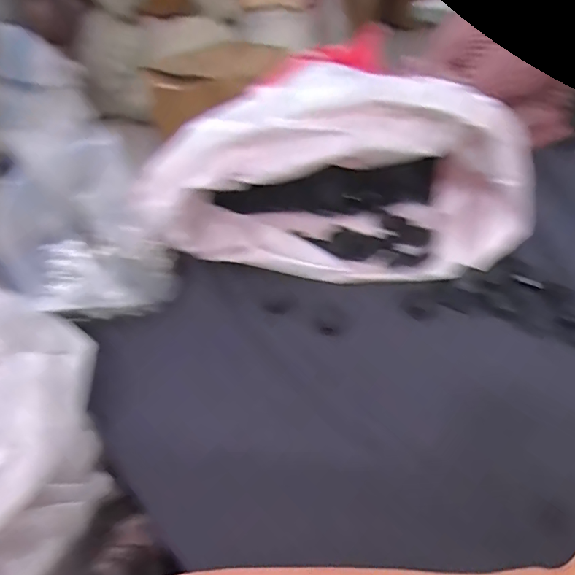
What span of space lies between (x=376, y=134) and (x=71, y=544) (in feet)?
1.570

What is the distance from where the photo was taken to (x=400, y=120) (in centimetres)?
47.7

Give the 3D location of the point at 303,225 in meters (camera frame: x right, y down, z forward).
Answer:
(0.022, -0.084, 0.637)

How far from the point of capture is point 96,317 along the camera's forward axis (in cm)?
52.4

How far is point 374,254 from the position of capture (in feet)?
2.093

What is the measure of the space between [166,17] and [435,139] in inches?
98.70

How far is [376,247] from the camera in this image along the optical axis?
0.644 meters

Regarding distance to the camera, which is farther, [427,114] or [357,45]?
[357,45]

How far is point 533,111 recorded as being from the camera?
795mm

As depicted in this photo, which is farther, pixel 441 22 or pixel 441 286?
pixel 441 22

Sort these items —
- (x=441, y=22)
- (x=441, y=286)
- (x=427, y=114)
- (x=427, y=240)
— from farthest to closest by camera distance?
(x=441, y=22)
(x=427, y=240)
(x=441, y=286)
(x=427, y=114)

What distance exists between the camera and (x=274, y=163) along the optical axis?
0.497 m

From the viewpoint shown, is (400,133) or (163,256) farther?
(163,256)

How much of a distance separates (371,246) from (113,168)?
348 millimetres

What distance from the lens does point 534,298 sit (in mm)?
540

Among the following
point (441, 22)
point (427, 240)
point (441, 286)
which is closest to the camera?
point (441, 286)

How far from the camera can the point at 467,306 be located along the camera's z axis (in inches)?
21.21

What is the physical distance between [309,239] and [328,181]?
4.02 inches

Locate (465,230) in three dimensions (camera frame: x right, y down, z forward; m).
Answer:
(0.229, -0.074, 0.609)

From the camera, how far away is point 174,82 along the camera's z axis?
182.7 centimetres

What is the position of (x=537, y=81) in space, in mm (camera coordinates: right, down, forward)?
(402, -332, 759)

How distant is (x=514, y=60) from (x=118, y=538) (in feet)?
2.725

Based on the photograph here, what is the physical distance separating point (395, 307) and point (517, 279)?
154 mm
